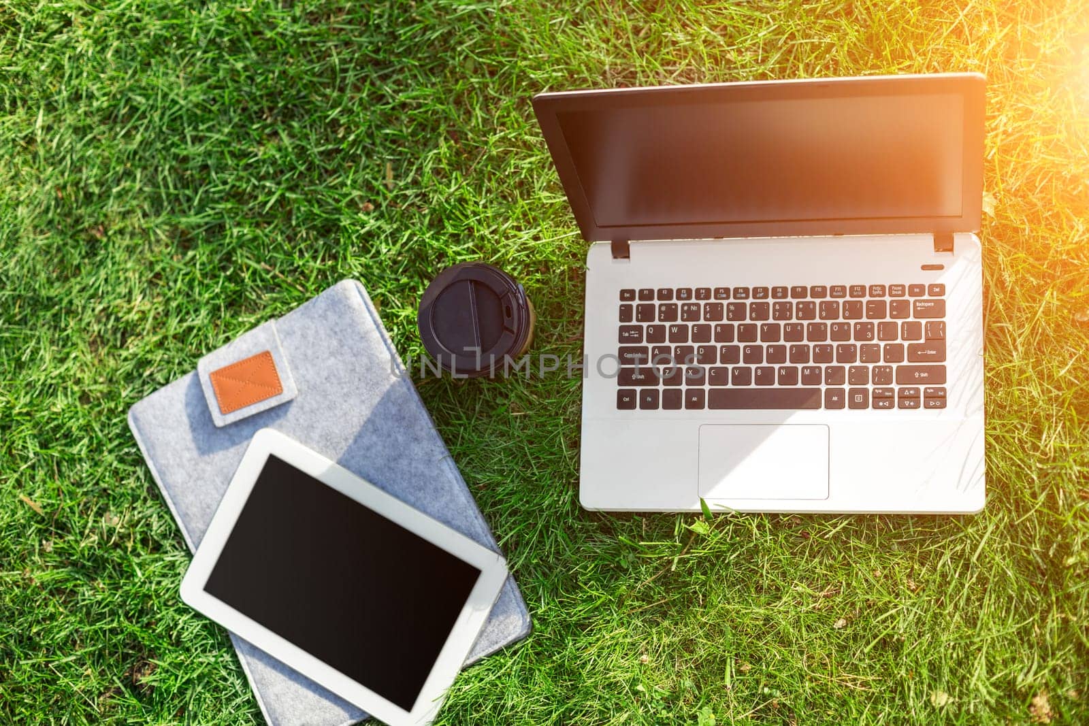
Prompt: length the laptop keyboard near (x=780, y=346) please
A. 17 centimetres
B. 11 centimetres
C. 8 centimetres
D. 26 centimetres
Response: D

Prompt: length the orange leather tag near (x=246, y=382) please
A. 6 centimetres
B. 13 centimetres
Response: A

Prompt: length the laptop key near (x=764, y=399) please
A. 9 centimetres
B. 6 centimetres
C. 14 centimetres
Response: A

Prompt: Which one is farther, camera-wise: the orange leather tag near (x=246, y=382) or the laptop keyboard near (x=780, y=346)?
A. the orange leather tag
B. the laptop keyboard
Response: A

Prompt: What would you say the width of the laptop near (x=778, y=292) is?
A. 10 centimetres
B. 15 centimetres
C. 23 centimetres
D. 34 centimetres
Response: D

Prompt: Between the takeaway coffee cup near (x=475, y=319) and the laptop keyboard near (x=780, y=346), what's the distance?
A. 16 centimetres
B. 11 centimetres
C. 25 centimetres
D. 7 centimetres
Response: C

